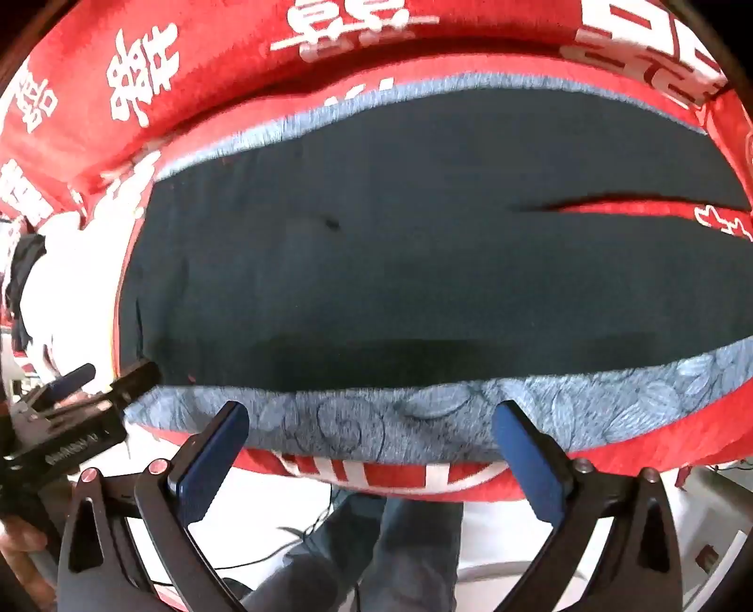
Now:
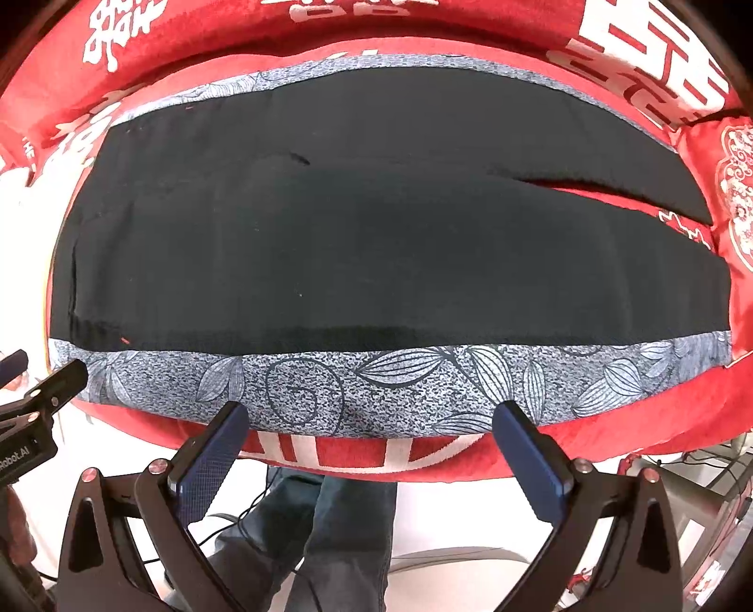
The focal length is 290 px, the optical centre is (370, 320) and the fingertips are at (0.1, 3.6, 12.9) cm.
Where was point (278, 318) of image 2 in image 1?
[317, 363]
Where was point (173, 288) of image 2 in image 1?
[225, 338]
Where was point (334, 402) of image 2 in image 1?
[376, 433]
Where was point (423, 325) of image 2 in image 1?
[452, 364]
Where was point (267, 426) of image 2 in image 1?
[319, 452]
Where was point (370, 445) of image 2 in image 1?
[412, 469]
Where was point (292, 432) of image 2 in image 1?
[342, 458]
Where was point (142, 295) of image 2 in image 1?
[200, 343]
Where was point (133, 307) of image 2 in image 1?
[194, 350]
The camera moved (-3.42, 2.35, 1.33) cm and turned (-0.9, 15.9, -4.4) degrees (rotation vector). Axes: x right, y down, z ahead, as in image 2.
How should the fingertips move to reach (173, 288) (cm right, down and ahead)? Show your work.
Same point in image 1: (225, 338)
Lens distortion: too large to triangulate
Depth by eye ≈ 17.1 cm
Right of the camera ≈ -14.0 cm
Down from the camera ≈ -2.3 cm
From the fingertips = (right, down, depth) − fingertips = (-14.0, -2.3, 17.1) − (0.1, 3.6, 12.9) = (-14.1, -5.9, 4.2) cm
Is that point where the fingertips would close? no
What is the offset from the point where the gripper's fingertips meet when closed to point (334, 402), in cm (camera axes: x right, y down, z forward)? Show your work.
Same point in image 1: (376, 433)
Lens distortion: small
Corrected for the turn = (376, 433) rotated by (0.9, -15.9, 4.4) degrees = (285, 429)
Shift in x = 285 − 334 = -49 px
Pixels from centre = 285 − 370 = -85 px
Depth = (focal length × move right − pixels from centre × move ahead) / shift = (290 × (-3.42) − (-85) × 1.33) / (-49) = (-991.8 − (-113.05)) / (-49) = -878.75 / (-49) = 17.9 cm
Right of the camera ≈ -2.3 cm
Down from the camera ≈ 5.2 cm
From the fingertips = (right, down, depth) − fingertips = (-2.3, 5.2, 17.9) − (0.1, 3.6, 12.9) = (-2.4, 1.6, 5.0) cm
Is that point where the fingertips would close? no
